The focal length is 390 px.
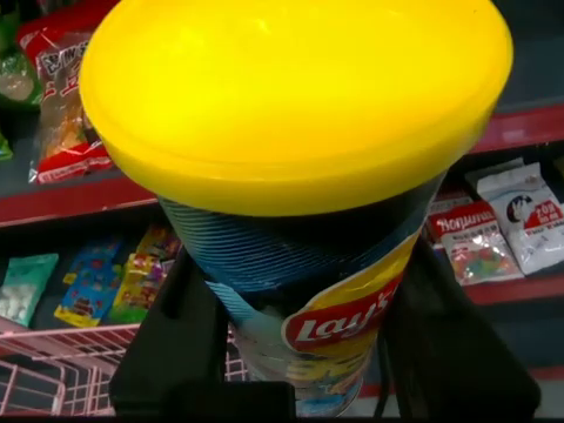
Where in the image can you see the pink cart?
[1, 351]

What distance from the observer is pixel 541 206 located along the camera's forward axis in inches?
30.67

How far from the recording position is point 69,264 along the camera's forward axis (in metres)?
0.937

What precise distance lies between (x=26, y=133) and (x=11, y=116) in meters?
0.068

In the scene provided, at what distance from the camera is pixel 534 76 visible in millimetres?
473

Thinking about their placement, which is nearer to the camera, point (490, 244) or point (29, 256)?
point (490, 244)

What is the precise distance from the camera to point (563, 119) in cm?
43.4

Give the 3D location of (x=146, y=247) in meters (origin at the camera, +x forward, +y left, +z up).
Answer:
(0.911, 0.325, -0.088)

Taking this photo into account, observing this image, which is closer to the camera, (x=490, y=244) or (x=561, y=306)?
(x=490, y=244)

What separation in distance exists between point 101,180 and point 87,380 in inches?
17.04

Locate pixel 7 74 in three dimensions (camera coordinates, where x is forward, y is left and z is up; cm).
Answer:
(60.8, 44.3, 22.1)

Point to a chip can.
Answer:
(295,270)

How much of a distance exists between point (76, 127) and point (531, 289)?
83.7 centimetres

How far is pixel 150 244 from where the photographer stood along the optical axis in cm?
91.8

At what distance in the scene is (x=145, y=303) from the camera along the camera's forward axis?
80.7 cm

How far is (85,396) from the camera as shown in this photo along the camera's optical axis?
0.669 meters

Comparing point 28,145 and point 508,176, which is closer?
point 28,145

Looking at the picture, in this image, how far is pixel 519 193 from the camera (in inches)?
31.53

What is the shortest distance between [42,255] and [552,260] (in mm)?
1157
